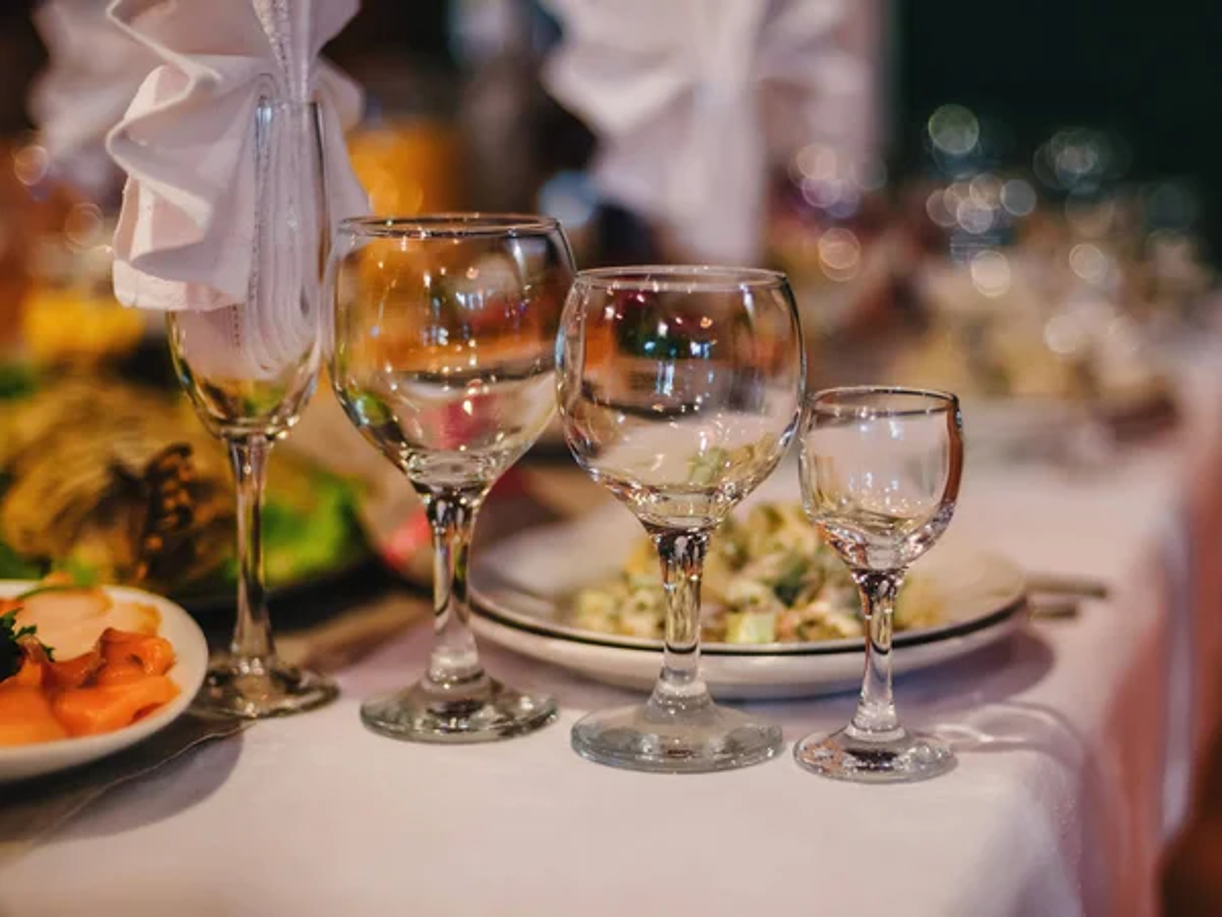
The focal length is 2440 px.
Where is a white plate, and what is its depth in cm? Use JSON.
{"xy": [728, 671], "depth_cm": 78.1}
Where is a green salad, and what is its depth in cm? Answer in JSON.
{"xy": [750, 589], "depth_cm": 82.8}
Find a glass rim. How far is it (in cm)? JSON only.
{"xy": [449, 225], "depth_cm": 76.7}
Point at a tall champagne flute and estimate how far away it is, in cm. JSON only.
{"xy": [265, 394], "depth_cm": 79.6}
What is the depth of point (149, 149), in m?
0.769
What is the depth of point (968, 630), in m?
0.801
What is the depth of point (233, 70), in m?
0.773
